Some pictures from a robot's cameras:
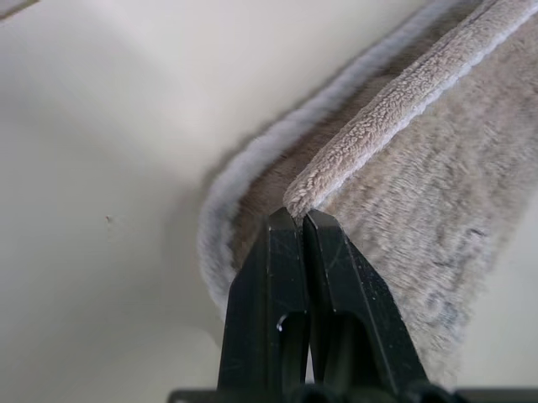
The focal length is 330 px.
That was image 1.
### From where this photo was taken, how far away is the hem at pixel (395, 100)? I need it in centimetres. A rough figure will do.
10

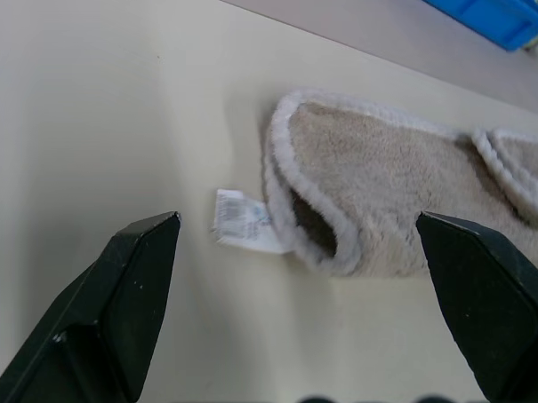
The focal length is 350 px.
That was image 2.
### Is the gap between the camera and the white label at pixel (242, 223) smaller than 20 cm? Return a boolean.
True

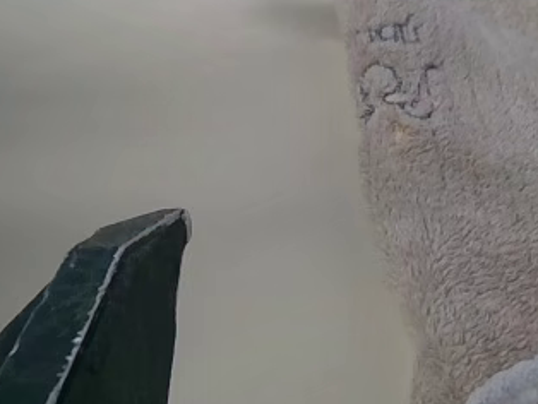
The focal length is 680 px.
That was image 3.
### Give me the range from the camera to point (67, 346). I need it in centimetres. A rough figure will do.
7

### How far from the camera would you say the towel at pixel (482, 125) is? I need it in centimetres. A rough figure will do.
24

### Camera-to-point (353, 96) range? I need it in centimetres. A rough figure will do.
25

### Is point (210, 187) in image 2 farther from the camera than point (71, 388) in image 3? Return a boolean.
True

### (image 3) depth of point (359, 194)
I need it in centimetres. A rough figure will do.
23

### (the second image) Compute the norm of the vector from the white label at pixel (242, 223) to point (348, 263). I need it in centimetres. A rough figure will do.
4

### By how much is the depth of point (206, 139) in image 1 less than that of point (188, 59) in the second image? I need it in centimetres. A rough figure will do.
6

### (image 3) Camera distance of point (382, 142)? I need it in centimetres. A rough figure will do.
24

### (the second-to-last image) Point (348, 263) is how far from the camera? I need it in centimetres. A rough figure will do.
14

